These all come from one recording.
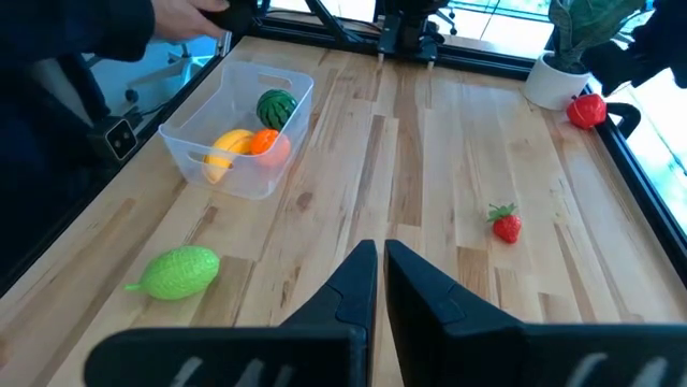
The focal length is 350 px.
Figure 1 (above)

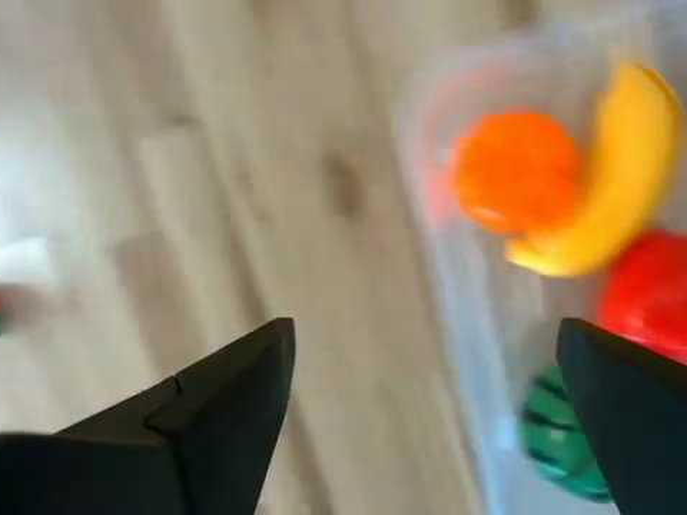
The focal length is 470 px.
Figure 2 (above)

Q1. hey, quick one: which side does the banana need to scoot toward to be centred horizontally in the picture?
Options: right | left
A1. left

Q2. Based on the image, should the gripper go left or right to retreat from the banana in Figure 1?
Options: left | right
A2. right

